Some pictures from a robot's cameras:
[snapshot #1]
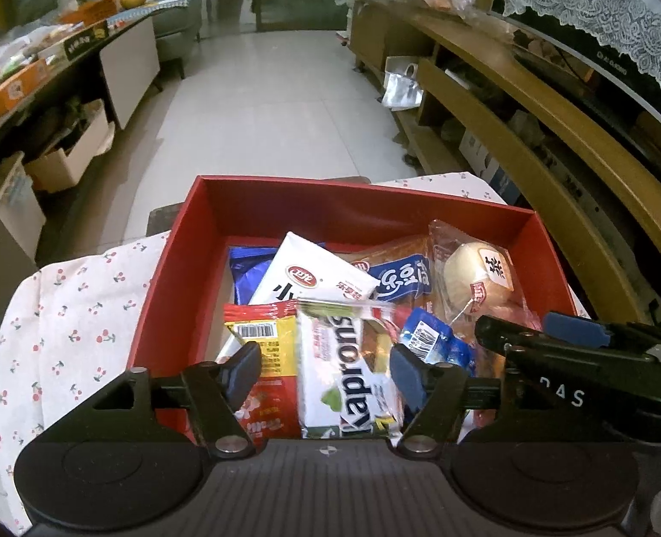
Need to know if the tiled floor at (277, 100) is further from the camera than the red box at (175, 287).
yes

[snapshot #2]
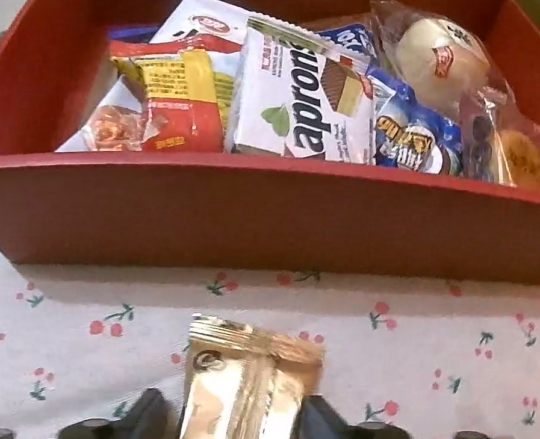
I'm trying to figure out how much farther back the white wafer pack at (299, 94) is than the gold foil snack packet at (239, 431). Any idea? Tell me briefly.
Just about 39 millimeters.

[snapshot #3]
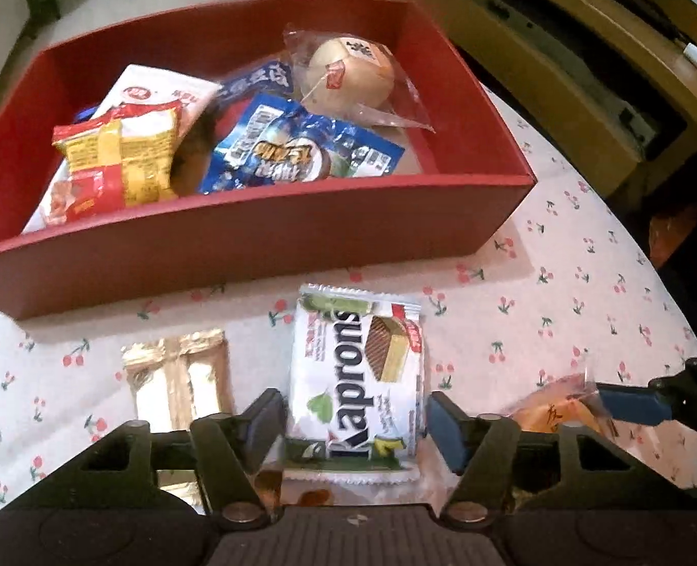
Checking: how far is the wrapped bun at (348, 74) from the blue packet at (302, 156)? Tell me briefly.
66 millimeters

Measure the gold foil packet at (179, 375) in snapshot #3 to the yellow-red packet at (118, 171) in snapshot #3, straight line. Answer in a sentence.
I get 101 millimeters.

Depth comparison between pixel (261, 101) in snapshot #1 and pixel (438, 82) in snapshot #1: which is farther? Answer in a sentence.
Pixel (261, 101) in snapshot #1 sits farther back.

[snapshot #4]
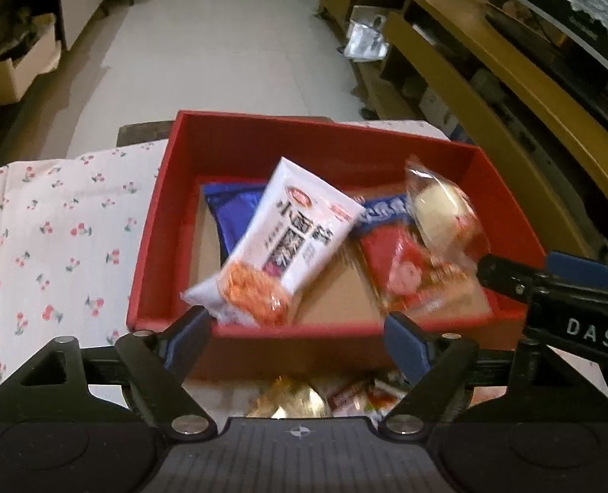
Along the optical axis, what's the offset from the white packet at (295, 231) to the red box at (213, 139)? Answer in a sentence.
Depth difference is 37 millimeters.

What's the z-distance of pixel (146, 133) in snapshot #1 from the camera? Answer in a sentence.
Its depth is about 895 millimeters.

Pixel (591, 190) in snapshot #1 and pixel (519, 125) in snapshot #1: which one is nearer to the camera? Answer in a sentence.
It's pixel (591, 190) in snapshot #1.

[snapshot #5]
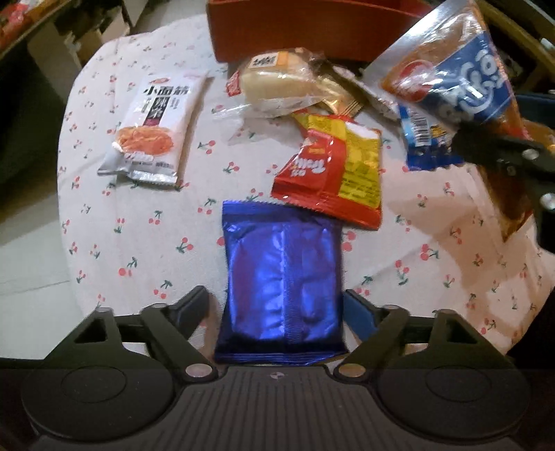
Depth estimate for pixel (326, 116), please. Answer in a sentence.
It's about 178 millimeters away.

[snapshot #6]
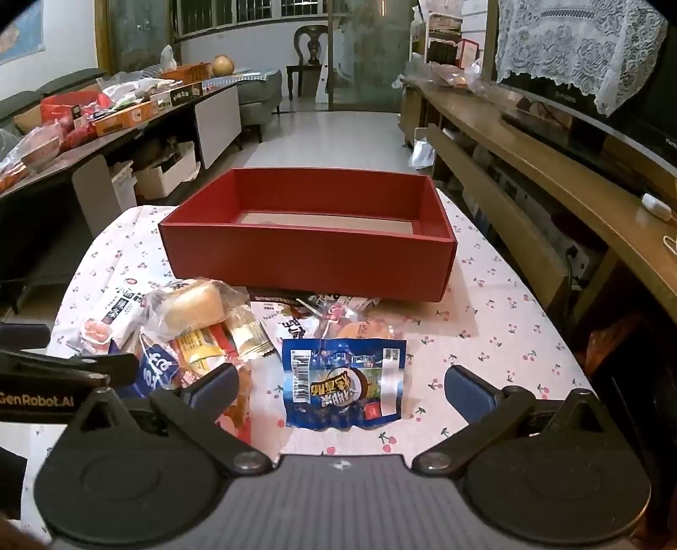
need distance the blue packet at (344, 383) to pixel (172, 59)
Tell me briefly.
Around 2055 millimeters, point to point.

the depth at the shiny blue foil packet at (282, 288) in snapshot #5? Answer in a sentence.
The camera is 140 millimeters from the shiny blue foil packet at (282, 288) in snapshot #5.

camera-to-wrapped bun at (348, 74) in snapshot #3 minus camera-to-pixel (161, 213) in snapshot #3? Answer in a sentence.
It's 80 millimeters farther away.

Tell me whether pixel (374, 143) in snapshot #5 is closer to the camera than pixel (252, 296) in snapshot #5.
no

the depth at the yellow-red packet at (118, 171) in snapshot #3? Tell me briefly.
Somewhere near 153 millimeters.

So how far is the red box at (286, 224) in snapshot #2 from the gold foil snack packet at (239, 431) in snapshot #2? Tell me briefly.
Close to 72 millimeters.

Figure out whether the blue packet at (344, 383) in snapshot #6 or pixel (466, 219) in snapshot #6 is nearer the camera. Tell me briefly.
The blue packet at (344, 383) in snapshot #6, it seems.

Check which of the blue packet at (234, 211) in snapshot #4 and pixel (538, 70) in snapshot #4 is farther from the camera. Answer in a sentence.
It would be pixel (538, 70) in snapshot #4.

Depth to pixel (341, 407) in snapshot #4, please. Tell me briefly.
Roughly 213 millimeters from the viewpoint.

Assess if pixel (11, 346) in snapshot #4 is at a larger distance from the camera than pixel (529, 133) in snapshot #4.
no

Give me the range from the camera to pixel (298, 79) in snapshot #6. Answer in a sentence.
It's roughly 2883 millimeters from the lens.

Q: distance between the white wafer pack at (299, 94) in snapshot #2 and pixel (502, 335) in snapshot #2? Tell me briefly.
Roughly 141 millimeters in a straight line.

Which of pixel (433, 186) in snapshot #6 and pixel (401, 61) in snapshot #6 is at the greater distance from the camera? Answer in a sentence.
Pixel (401, 61) in snapshot #6 is further away.

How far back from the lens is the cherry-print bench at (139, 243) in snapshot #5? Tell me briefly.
About 167 millimeters from the camera.

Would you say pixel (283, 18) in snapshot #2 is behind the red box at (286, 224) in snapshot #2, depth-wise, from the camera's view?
yes

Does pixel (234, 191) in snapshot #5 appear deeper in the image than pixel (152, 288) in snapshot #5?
yes

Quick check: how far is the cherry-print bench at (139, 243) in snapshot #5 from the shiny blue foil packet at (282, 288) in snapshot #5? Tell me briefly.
Best guess: 108 millimeters.

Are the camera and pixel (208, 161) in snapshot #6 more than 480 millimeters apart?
yes

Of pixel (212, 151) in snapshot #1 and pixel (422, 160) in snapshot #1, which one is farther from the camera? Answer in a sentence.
Pixel (212, 151) in snapshot #1 is further away.

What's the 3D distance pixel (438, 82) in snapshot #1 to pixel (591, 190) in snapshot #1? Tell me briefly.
Roughly 390 millimeters.

